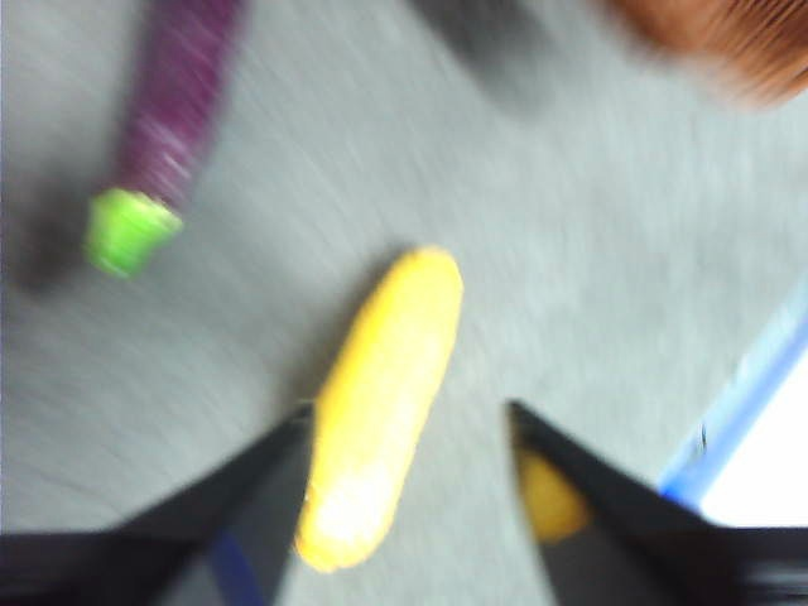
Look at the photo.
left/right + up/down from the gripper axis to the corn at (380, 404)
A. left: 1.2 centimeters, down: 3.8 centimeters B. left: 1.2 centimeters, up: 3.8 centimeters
A.
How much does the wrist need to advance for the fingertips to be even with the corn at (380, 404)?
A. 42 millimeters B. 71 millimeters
B.
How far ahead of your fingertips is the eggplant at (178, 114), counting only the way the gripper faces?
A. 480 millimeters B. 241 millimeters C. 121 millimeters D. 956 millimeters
C.
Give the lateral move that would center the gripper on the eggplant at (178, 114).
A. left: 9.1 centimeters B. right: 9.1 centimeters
A.
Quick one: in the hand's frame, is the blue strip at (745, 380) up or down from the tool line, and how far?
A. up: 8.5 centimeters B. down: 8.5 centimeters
B.
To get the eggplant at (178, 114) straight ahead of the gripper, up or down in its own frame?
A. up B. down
A.
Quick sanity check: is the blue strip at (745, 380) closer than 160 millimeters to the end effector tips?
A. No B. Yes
A.
